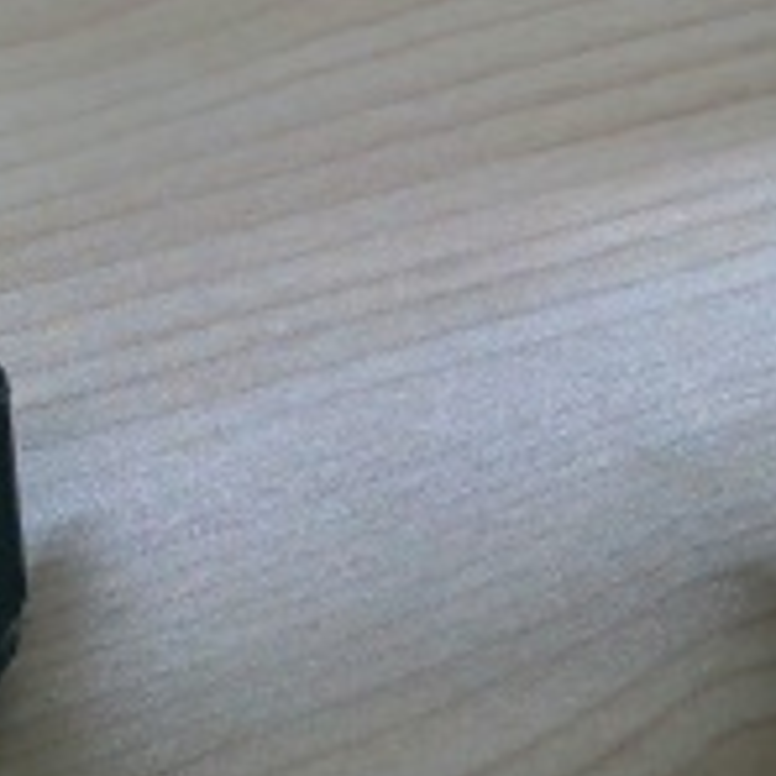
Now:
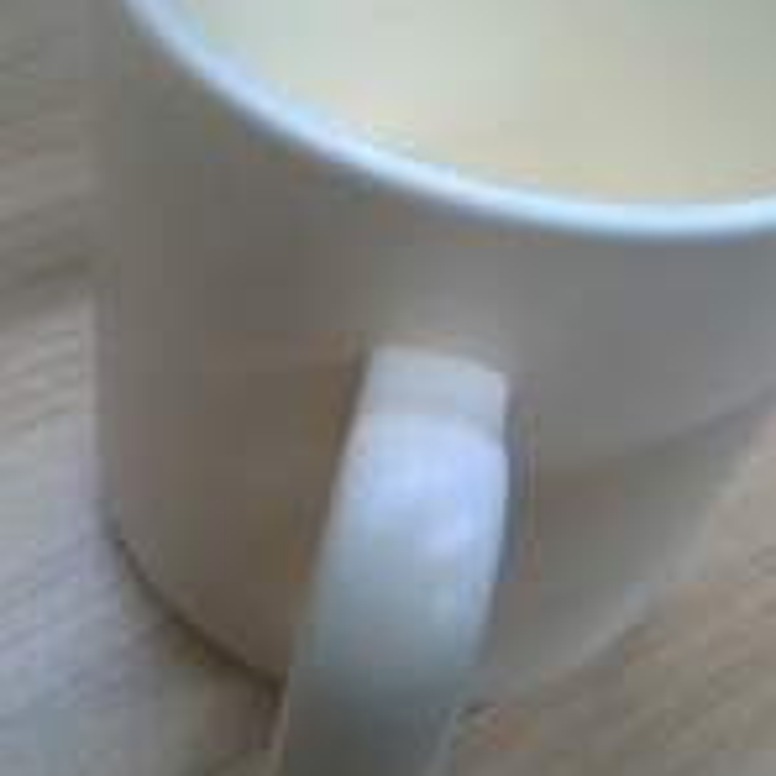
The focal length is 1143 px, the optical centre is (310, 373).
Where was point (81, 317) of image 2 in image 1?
out of view
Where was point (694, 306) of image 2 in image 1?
out of view
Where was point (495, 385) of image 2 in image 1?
moved
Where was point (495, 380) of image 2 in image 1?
moved
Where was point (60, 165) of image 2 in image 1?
out of view
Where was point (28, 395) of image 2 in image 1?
out of view
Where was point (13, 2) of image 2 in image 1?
out of view
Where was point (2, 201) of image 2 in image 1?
out of view
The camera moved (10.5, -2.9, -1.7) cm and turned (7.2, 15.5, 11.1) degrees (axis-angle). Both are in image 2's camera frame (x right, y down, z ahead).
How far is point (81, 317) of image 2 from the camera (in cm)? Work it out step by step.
In image 1: out of view, so can't triangulate
Depth by eye ~ 18.5 cm
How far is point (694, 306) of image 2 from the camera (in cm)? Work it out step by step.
In image 1: out of view, so can't triangulate
Depth by eye ~ 8.5 cm
